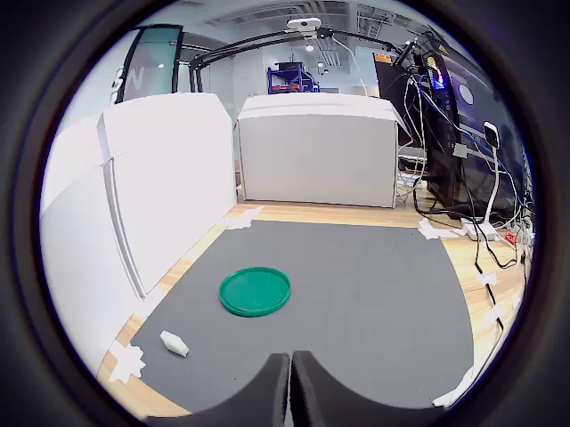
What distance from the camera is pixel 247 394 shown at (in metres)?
0.043

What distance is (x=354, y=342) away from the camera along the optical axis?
203 millimetres

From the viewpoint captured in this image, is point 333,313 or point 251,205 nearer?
point 333,313

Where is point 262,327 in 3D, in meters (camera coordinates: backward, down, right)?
(-0.234, 0.108, -0.026)

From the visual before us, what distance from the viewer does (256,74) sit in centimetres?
355.8

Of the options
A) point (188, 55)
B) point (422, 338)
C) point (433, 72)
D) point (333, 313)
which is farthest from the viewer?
point (188, 55)

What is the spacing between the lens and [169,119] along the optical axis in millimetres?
305

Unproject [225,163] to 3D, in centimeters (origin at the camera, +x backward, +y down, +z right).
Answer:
(-49.1, -11.7, -12.5)

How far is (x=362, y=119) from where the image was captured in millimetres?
423

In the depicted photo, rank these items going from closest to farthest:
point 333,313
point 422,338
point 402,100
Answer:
point 422,338, point 333,313, point 402,100

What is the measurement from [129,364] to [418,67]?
2.663 feet

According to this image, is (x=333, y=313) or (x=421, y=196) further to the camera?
(x=421, y=196)

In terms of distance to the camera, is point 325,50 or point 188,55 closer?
point 188,55

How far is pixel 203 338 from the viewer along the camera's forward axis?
0.217 metres

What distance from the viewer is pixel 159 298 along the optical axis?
27.2 centimetres

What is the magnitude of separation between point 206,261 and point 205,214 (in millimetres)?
109

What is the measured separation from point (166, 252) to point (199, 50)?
365.5 cm

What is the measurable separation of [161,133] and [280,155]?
0.882 ft

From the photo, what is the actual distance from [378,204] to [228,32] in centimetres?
405.8

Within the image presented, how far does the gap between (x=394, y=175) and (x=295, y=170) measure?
0.206 meters

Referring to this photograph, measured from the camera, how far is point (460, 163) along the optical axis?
369 mm

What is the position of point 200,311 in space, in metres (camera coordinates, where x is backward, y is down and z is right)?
(-0.255, 0.105, -0.099)

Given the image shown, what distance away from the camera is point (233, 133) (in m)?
0.509
